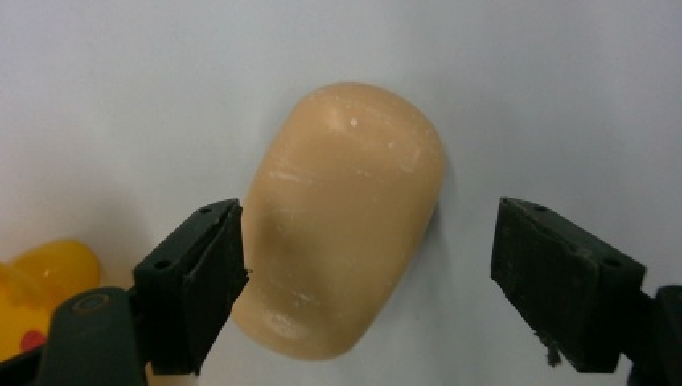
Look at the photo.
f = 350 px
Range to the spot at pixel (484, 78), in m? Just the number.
0.124

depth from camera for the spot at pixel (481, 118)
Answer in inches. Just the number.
4.9

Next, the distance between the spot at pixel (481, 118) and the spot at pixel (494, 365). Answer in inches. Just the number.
3.7

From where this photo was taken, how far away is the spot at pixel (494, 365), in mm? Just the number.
133

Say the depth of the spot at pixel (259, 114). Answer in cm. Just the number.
13.2

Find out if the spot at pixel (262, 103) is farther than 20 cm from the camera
no

